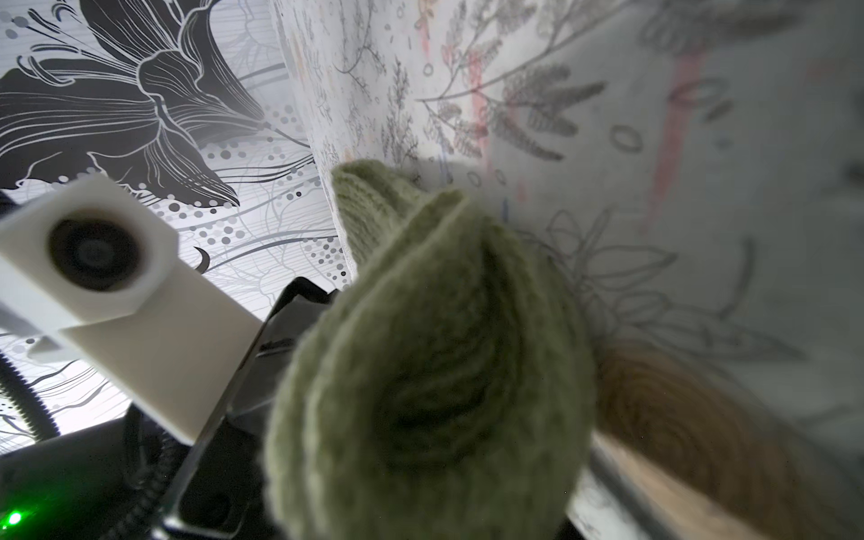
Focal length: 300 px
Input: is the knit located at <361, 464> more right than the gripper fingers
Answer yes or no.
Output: no
